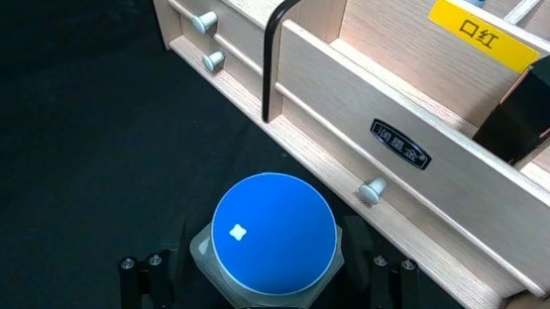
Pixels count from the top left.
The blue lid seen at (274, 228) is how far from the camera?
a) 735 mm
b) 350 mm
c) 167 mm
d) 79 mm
c)

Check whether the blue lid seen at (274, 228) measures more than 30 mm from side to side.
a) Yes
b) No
a)

